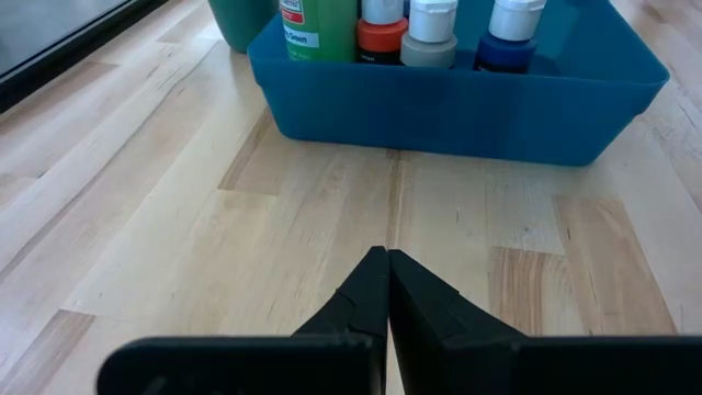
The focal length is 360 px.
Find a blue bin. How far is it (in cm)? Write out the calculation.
Pixel: (544, 116)
Opposite edges: (258, 82), (665, 82)
Span in pixels = 665 - 258 = 407 px
True span ≈ 23.6 cm
Depth = focal length · true span / span in pixels = 360 · 23.6 / 407 = 20.9 cm
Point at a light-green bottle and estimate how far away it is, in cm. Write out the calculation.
Pixel: (320, 21)
Opposite edges: (285, 31), (354, 31)
Span in pixels = 354 - 285 = 69 px
True span ≈ 4.4 cm
Depth = focal length · true span / span in pixels = 360 · 4.4 / 69 = 23.0 cm
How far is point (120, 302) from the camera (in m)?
0.188
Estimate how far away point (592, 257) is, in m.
0.198
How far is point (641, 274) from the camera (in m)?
0.190
